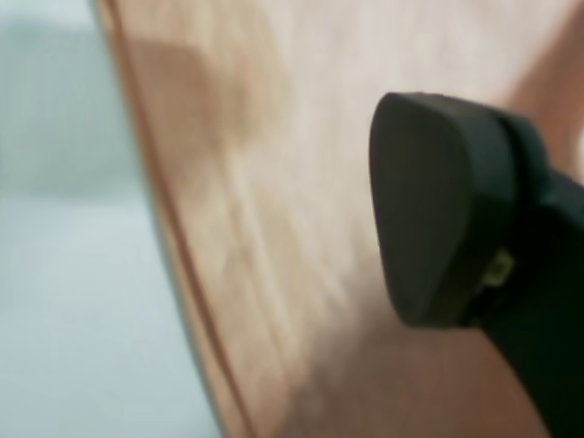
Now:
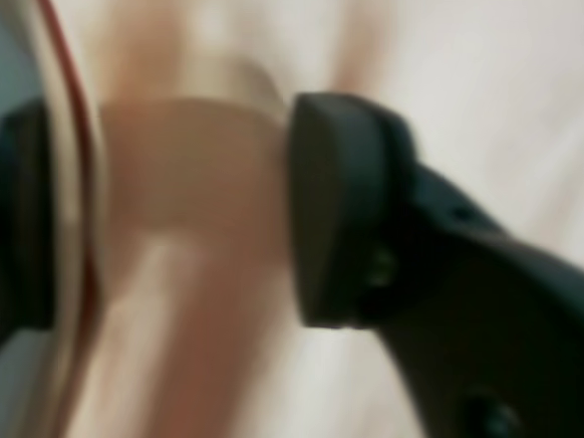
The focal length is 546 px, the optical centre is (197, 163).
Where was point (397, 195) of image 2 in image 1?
on the gripper
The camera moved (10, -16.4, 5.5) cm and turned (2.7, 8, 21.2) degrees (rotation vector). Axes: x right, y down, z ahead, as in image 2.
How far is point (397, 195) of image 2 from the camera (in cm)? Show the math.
In image 1: it moves with the camera, so can't triangulate
Depth ≈ 8.4 cm
